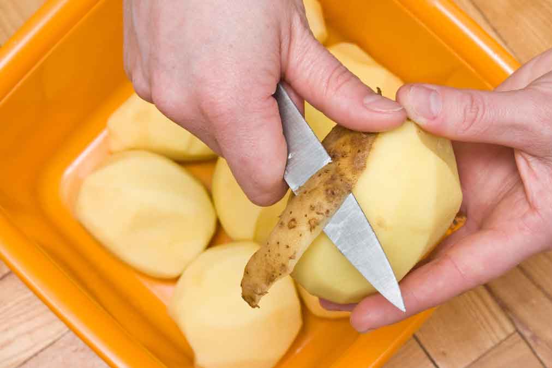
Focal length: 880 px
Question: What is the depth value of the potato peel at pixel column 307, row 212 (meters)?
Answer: 0.370 m

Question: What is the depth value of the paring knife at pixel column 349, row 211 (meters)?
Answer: 0.377 m

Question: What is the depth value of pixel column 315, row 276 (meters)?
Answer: 0.403 m

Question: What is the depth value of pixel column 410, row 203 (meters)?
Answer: 0.390 m

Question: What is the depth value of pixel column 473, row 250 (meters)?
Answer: 0.432 m

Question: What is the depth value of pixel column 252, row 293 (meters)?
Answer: 0.385 m

